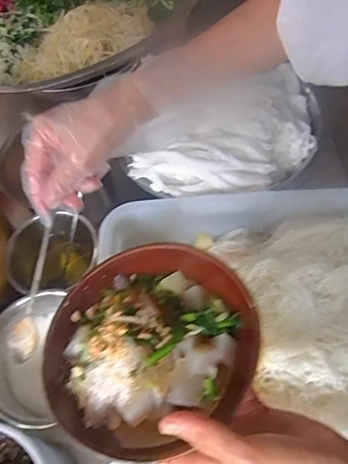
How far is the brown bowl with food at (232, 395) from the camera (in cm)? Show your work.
Edges: (152, 243), (152, 461)
Physical span ≈ 18.9 cm
Span in pixels = 461 − 243 = 218 px
Focal length ≈ 430 px
Distance = focal length × physical span ÷ span in pixels = 430 × 18.9 ÷ 218 = 37.3 cm
